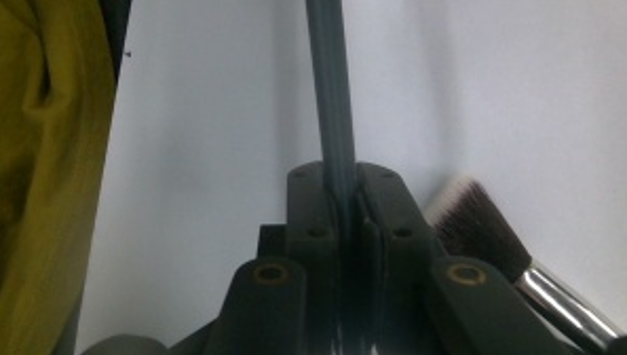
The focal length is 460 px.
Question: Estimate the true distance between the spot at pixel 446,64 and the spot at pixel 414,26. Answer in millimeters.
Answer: Approximately 17 mm.

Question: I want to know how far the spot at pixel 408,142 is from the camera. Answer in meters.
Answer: Approximately 0.148 m.

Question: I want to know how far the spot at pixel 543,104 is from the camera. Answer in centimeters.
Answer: Approximately 14.5 cm.

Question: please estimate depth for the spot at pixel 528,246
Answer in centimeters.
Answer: Approximately 13.9 cm.

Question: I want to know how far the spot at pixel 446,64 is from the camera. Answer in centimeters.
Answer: Approximately 15.1 cm.

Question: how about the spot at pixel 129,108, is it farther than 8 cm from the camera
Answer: Yes.

